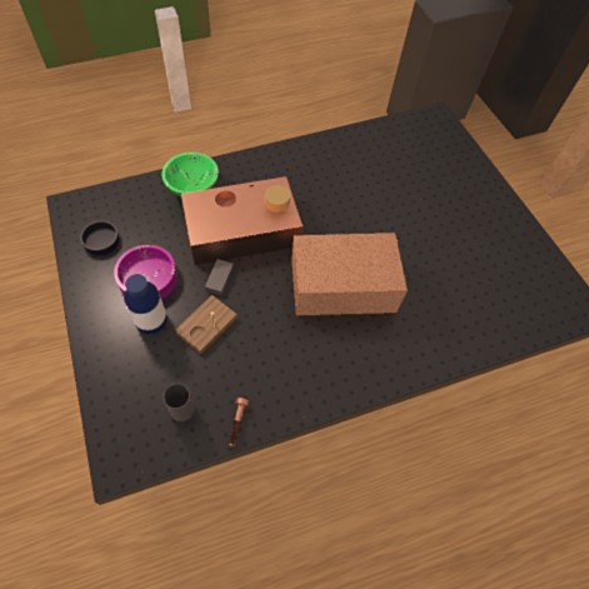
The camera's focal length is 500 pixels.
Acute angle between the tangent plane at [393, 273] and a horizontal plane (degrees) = 0
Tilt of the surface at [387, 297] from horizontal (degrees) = 89
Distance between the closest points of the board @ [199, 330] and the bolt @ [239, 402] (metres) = 0.091
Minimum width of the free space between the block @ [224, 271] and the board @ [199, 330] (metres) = 0.010
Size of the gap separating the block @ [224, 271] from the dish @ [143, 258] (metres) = 0.051
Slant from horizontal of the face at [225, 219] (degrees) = 0
